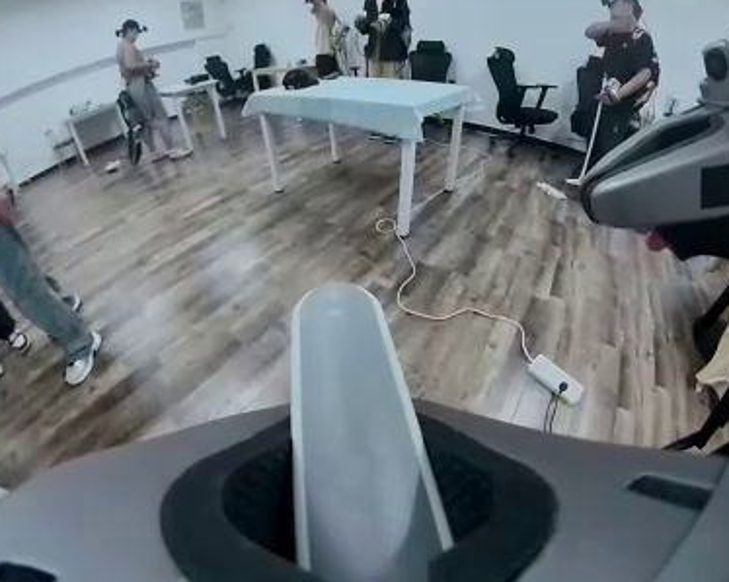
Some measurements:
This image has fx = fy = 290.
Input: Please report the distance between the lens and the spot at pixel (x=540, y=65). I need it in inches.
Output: It's roughly 93.7 in from the lens.
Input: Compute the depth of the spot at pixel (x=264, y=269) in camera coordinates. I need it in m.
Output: About 1.500 m from the camera.
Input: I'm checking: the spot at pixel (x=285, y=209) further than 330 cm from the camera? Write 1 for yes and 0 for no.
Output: 0
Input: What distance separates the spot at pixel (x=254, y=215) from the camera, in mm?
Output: Its depth is about 1890 mm.
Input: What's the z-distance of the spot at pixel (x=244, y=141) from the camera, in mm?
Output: Approximately 3123 mm.
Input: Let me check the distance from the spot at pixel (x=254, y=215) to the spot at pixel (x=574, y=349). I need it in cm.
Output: ~198.6 cm
